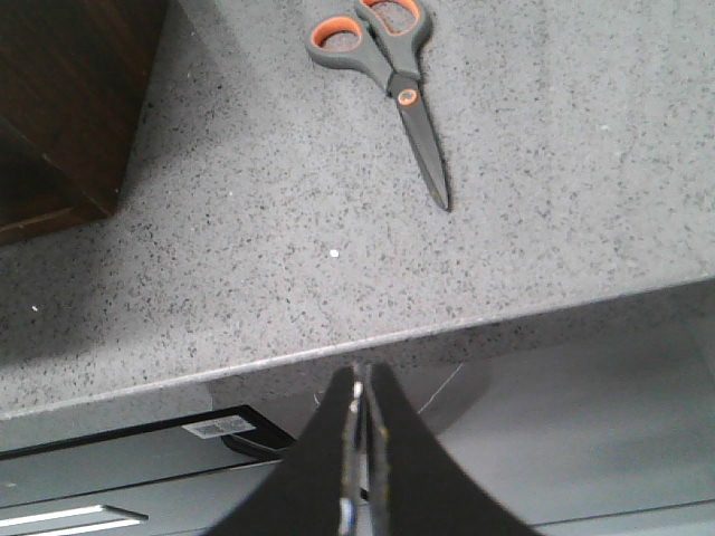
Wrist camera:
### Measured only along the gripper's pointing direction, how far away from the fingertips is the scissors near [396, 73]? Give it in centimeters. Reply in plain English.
Along where the gripper points, the separation between its tips and the scissors near [396, 73] is 24.4 centimeters.

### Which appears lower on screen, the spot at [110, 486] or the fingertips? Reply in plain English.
The spot at [110, 486] is lower in the image.

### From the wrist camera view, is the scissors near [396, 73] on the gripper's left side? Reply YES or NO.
NO

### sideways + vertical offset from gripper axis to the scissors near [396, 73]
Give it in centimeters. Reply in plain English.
To line the gripper up with the scissors near [396, 73] in its own frame, it should move 2.3 centimeters to the right and 5.9 centimeters up.

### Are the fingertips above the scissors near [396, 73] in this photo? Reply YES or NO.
NO.

